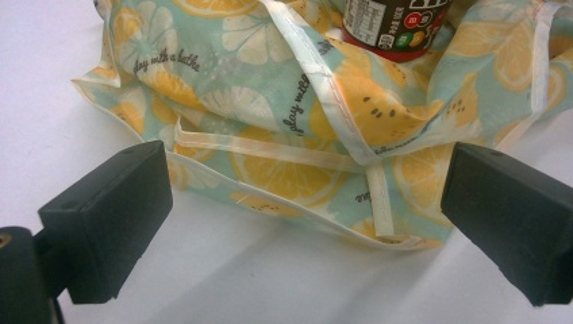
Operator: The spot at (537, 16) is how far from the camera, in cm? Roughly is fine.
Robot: 14 cm.
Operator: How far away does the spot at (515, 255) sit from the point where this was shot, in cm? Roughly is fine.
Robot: The camera is 7 cm from the spot at (515, 255).
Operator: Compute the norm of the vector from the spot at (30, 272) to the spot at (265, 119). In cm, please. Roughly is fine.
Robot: 8 cm
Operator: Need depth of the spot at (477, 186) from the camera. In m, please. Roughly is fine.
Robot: About 0.08 m.
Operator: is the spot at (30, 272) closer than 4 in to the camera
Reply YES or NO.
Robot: YES
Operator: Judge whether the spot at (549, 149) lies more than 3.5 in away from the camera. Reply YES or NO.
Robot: YES
